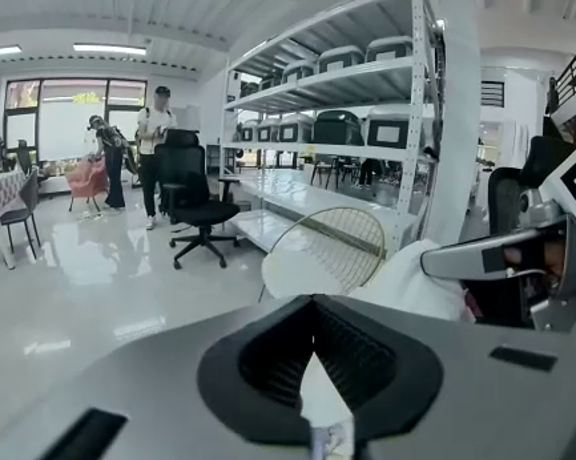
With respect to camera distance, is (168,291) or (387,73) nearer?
(387,73)

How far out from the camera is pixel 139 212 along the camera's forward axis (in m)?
2.67

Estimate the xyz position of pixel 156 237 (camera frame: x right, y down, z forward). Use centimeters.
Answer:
(-144.1, 12.0, 204.2)

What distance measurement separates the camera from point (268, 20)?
172.7 centimetres

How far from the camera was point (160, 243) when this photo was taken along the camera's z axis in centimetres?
192.3

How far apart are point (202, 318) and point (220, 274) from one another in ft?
1.50

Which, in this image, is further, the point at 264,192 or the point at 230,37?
the point at 230,37

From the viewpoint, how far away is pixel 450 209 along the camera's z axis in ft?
3.16

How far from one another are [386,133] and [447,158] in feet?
1.41

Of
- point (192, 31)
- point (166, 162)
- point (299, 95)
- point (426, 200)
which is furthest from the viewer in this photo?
point (192, 31)

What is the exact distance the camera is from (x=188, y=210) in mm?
1603

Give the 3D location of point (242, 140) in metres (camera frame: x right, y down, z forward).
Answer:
(-0.490, -0.924, 1.940)

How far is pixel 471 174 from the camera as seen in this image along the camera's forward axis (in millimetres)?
822

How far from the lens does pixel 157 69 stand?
3172 millimetres

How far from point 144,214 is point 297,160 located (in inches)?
207.73

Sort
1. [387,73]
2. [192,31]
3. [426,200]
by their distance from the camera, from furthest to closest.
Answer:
[192,31]
[426,200]
[387,73]

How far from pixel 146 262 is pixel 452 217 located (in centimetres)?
230.8

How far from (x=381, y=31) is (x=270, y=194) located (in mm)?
1396

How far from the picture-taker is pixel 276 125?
1501 mm

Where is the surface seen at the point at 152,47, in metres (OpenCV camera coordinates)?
(-2.613, -3.155, 2.373)

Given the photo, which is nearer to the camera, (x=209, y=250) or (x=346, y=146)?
(x=346, y=146)

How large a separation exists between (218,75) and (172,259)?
13.968ft

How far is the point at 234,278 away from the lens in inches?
61.24
